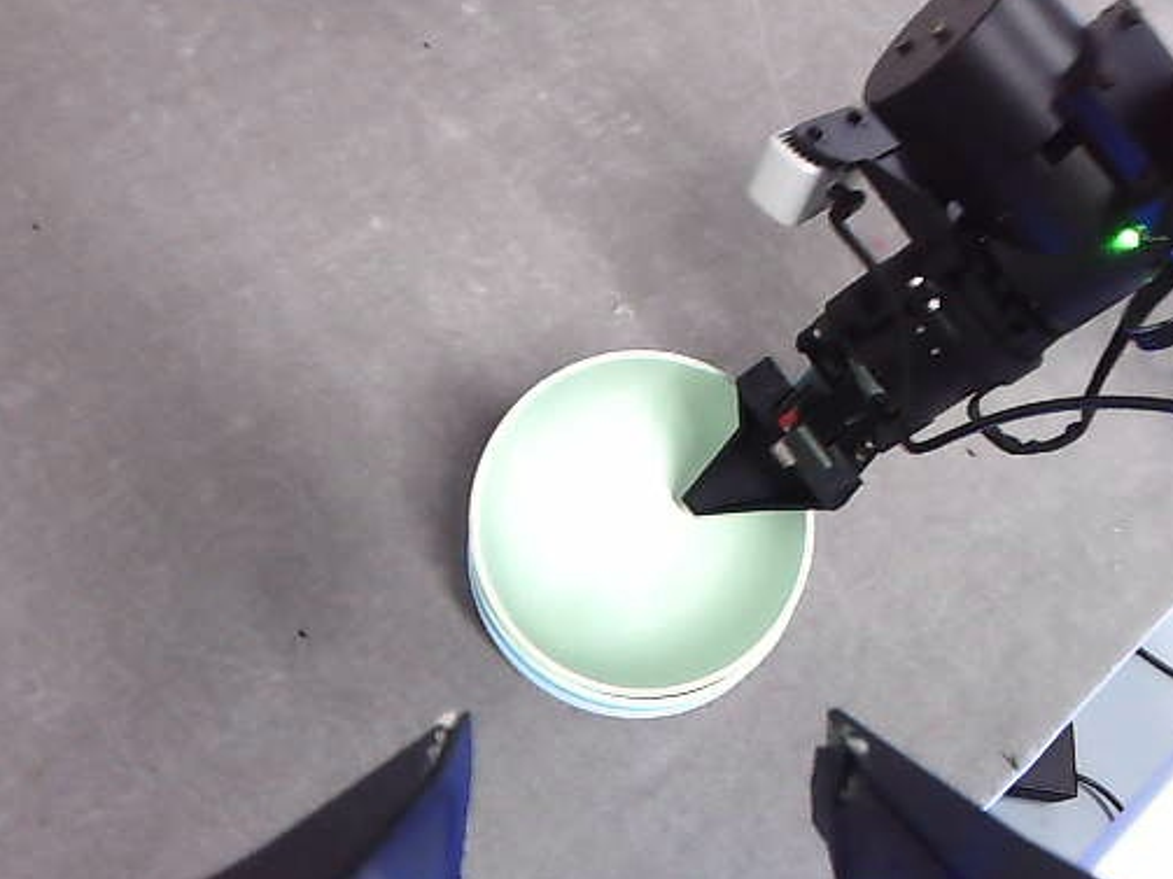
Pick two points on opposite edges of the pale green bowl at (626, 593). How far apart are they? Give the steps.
Physical size ≈ 13.6 cm
Edge pixels: (544, 382), (718, 680)
Size in the image = √((718 − 544)² + (680 − 382)²) = 345 px
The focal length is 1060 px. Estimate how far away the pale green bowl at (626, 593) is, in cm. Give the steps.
Depth = focal length × physical size ÷ size in the image = 1060 × 13.6 ÷ 345 = 41.8 cm
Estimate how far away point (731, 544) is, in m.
0.44
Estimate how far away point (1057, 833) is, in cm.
134.0
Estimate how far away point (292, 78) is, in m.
0.57
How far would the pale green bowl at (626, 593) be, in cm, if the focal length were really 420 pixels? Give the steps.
Depth = focal length × physical size ÷ size in the image = 420 × 13.6 ÷ 345 = 16.6 cm
